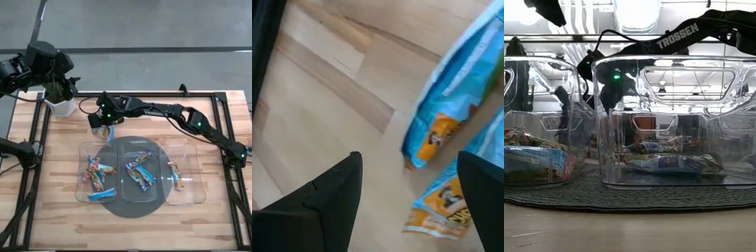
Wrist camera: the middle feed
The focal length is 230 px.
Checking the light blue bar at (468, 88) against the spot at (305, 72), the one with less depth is the light blue bar at (468, 88).
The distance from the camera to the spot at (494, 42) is 10.7 centimetres.
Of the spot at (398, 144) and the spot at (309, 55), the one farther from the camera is the spot at (309, 55).
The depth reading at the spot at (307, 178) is 24.7 centimetres.
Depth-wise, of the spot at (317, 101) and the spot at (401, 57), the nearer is the spot at (401, 57).
